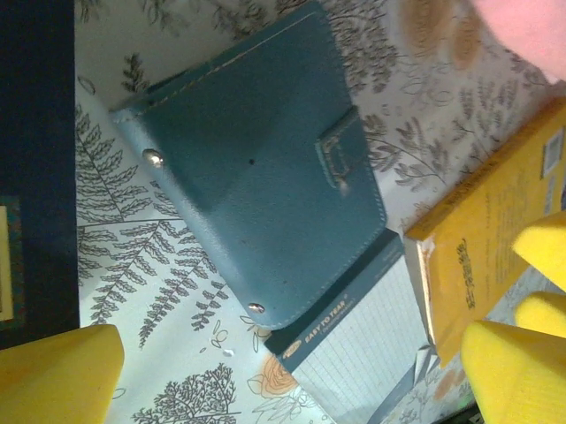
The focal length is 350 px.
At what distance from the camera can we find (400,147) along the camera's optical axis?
186mm

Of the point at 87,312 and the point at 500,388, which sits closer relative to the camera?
the point at 500,388

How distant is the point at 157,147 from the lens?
0.312 feet

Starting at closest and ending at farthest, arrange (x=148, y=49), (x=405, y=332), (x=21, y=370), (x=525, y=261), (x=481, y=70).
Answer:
(x=21, y=370), (x=148, y=49), (x=481, y=70), (x=405, y=332), (x=525, y=261)

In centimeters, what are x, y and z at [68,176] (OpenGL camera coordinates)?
(-5.6, 0.9, -8.8)

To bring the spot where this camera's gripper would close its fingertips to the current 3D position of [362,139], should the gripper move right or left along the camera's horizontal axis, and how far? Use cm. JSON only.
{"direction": "right", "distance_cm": 3.0}

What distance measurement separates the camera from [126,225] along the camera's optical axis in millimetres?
113

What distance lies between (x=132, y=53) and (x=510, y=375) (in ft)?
0.41

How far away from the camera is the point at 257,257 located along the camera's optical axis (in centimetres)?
12.6

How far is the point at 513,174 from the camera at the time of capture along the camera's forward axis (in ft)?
0.83

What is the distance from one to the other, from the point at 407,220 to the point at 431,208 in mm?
25

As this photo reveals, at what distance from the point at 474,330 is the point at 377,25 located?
12.8 centimetres

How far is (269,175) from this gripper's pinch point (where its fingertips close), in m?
0.05

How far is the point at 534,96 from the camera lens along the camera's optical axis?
26.5cm

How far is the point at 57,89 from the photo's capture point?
0.08m

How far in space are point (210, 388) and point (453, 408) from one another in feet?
1.24

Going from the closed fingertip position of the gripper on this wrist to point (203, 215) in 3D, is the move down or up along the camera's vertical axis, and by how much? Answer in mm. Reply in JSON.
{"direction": "up", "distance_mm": 34}

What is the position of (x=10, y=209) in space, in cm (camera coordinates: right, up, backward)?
(-6.7, 0.1, -8.2)

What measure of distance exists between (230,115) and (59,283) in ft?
0.22

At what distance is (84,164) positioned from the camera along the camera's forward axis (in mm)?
100

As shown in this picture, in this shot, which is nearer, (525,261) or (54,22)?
(54,22)

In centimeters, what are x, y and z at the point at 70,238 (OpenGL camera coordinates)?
(-5.8, -0.7, -9.1)

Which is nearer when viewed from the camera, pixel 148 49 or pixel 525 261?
pixel 148 49

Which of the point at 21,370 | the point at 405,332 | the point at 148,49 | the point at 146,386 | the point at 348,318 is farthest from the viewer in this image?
the point at 405,332

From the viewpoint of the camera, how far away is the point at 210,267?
0.453ft

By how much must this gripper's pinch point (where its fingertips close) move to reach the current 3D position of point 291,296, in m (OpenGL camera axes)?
(0.000, 0.000, -0.048)

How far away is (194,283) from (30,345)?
0.06m
